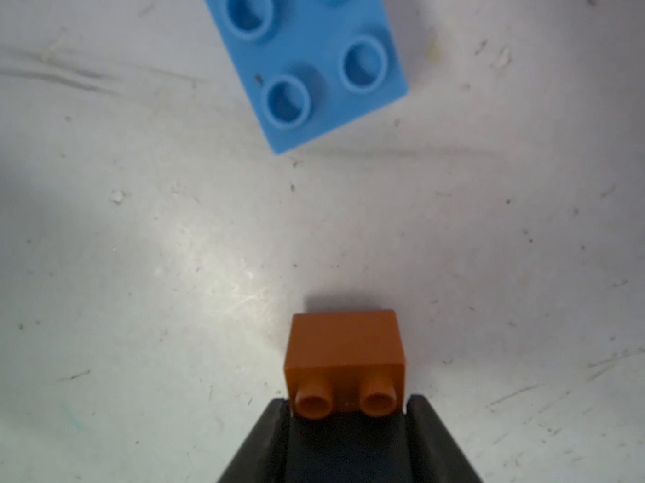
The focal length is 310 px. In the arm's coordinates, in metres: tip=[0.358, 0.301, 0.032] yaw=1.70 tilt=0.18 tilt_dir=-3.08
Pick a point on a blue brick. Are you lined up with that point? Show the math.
Blue brick: pixel (315, 54)
Going straight down, the gripper lands at: (346, 378)
Error right in the image ≈ -0.006 m
Error up in the image ≈ 0.091 m
Image right, in the arm's axes = (cos(yaw), sin(yaw)) = (cos(1.70), sin(1.70)) = (-0.129, 0.992)
Image up, in the arm's axes = (-sin(yaw), cos(yaw)) = (-0.992, -0.129)
Move = error right × image right + error up × image up = -0.006 × (-0.129, 0.992) + 0.091 × (-0.992, -0.129) = (-0.089, -0.018) m
New position = tip + move = (0.358, 0.301) + (-0.089, -0.018) = (0.269, 0.283) m
Length of the move = √((-0.089)² + (-0.018)²) = 0.091 m
Lined up (within 0.02 m)? 0.091 ≥ 0.02, so no
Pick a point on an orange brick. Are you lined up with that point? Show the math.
Orange brick: pixel (346, 345)
Going straight down, the gripper lands at: (346, 378)
Error right in the image ≈ 0.000 m
Error up in the image ≈ 0.026 m
Image right, in the arm's axes = (cos(yaw), sin(yaw)) = (cos(1.70), sin(1.70)) = (-0.129, 0.992)
Image up, in the arm's axes = (-sin(yaw), cos(yaw)) = (-0.992, -0.129)
Move = error right × image right + error up × image up = 0.000 × (-0.129, 0.992) + 0.026 × (-0.992, -0.129) = (-0.026, -0.003) m
New position = tip + move = (0.358, 0.301) + (-0.026, -0.003) = (0.332, 0.298) m
Length of the move = √((-0.026)² + (-0.003)²) = 0.026 m
Lined up (within 0.02 m)? 0.026 ≥ 0.02, so no
